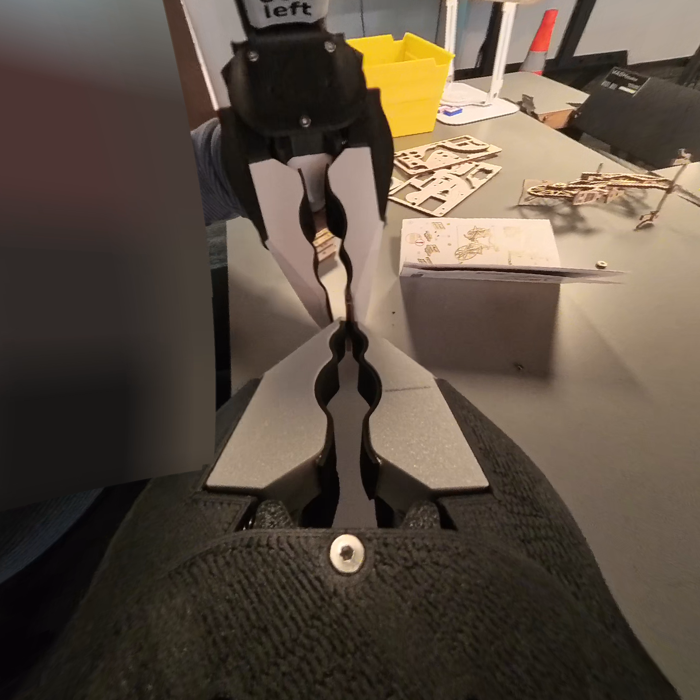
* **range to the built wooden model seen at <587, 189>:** 0.356m
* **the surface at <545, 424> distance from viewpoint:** 0.217m
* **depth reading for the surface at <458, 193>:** 0.408m
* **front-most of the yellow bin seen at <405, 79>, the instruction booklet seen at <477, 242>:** the instruction booklet
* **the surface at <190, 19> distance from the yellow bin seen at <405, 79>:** 2.592m
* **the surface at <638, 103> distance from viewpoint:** 0.500m
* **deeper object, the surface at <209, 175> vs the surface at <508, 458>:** the surface at <209, 175>
